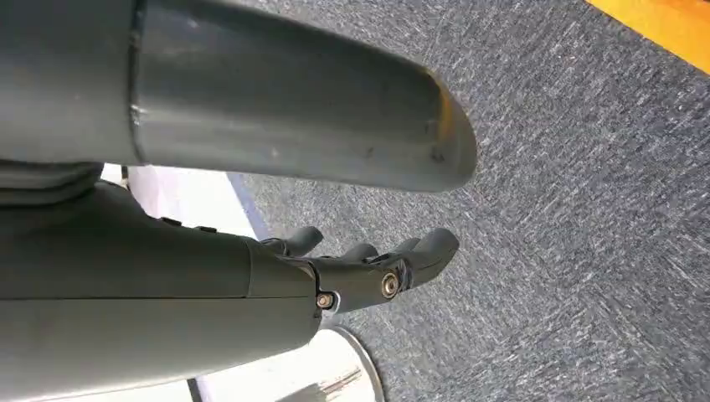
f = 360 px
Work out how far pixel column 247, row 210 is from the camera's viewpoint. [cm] 130.2
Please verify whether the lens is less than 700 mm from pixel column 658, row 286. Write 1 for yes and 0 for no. 1
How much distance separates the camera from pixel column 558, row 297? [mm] 527
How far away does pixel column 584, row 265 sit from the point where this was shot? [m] 0.495
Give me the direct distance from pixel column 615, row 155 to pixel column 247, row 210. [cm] 111.5
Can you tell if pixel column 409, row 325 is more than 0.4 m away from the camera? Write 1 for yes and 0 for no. 1
